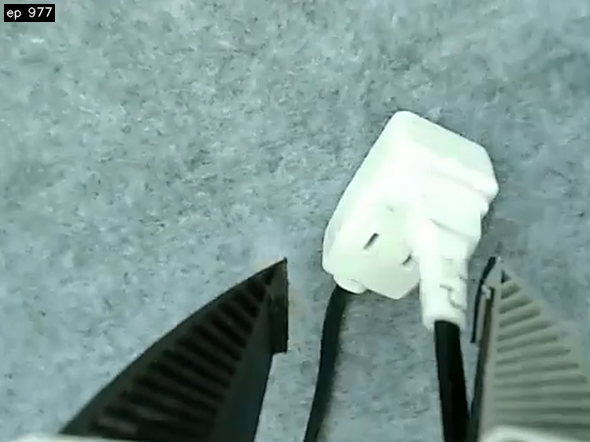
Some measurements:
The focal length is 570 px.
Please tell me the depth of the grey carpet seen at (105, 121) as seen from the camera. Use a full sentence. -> The z-distance from the camera to the grey carpet seen at (105, 121) is 16.0 cm.
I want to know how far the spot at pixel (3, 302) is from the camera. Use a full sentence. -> The camera sees the spot at pixel (3, 302) at a depth of 19.3 cm.
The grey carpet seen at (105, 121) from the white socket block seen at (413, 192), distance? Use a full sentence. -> The actual distance between the grey carpet seen at (105, 121) and the white socket block seen at (413, 192) is close to 8.7 cm.
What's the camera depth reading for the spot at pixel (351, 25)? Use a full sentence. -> Looking through the camera, the spot at pixel (351, 25) is about 14.4 cm away.
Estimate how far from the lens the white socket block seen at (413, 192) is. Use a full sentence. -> Measured from the camera, the white socket block seen at (413, 192) is 13.8 cm away.
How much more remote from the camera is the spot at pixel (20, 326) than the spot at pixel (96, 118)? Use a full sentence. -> The camera's distance to the spot at pixel (20, 326) is greater than its distance to the spot at pixel (96, 118) by 3.8 cm.
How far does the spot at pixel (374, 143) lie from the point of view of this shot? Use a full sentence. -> Relative to the camera, the spot at pixel (374, 143) sits at a depth of 15.8 cm.
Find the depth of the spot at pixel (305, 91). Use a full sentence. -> The range from the camera to the spot at pixel (305, 91) is 15.2 cm.
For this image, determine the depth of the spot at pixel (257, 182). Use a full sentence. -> The distance from the camera to the spot at pixel (257, 182) is 16.7 cm.
